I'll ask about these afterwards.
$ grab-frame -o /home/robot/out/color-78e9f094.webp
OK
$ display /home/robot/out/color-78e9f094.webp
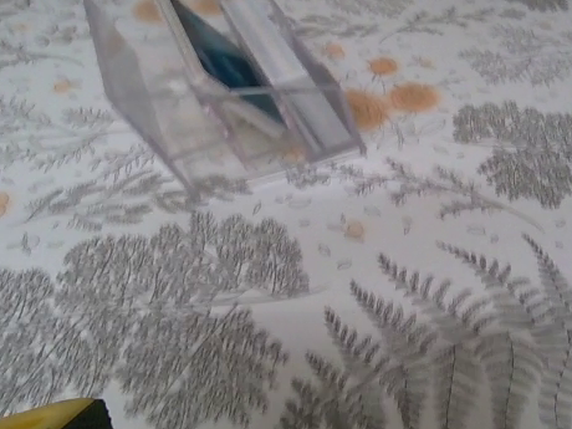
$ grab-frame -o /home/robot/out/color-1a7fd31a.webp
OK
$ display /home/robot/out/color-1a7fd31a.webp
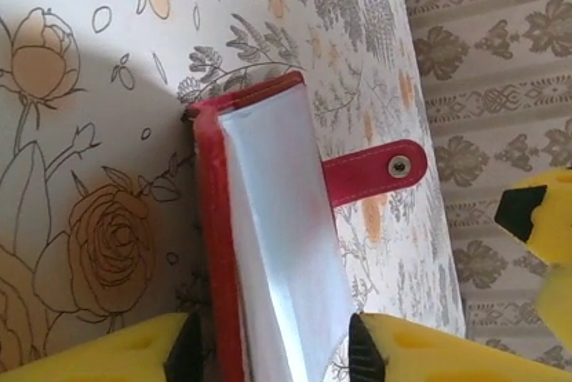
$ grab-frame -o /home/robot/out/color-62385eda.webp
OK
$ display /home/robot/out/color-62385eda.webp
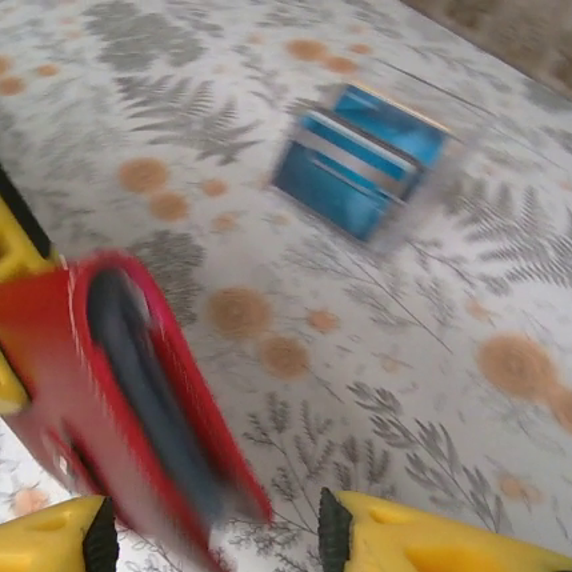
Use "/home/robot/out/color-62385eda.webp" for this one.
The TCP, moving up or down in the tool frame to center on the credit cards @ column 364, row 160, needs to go 2.2 centimeters up.
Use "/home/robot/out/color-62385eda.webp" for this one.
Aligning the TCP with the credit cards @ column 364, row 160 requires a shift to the right.
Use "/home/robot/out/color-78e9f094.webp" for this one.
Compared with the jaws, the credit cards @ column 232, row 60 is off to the left.
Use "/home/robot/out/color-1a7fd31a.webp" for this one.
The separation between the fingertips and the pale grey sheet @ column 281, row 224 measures 6.2 centimeters.
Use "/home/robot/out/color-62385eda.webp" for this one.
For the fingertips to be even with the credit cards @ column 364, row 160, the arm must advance 28.5 centimeters.
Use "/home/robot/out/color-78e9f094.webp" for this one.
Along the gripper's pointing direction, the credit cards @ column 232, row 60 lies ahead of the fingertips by 21.0 centimeters.
